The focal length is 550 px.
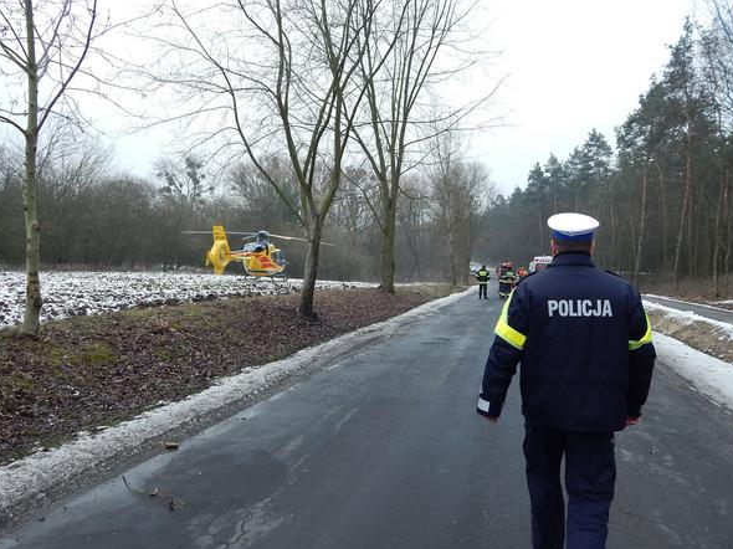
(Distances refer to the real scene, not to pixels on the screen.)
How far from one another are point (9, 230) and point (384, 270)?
2121 cm

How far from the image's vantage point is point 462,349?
38.7 ft

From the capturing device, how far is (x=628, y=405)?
10.4 ft

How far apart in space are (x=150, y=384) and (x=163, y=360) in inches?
51.0

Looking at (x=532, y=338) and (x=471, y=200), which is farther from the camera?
(x=471, y=200)

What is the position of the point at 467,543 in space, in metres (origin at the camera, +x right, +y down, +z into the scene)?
(0.65, 1.74, 3.56)

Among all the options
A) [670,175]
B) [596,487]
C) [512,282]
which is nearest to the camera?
[596,487]

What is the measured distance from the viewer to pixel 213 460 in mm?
5099

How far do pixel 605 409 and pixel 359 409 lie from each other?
4242mm

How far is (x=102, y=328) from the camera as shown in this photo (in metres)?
9.80

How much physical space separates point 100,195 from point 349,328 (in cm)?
2994

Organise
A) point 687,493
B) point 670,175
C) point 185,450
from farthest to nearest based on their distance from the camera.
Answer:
point 670,175 → point 185,450 → point 687,493

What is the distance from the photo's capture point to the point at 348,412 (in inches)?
264

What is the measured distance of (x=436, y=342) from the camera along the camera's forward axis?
1304 cm

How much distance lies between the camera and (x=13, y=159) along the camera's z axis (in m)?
36.6

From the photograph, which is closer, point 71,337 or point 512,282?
point 71,337

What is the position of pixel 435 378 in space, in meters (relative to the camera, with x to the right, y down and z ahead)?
(1.11, 1.66, 8.81)

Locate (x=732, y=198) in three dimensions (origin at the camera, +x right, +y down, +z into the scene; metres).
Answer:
(23.32, -4.88, 34.90)

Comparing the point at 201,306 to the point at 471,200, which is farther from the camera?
the point at 471,200

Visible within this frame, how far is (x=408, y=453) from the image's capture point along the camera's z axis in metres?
5.26

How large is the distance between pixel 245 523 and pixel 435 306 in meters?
21.5

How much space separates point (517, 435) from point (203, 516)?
3.33 meters

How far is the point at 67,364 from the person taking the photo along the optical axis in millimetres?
7794
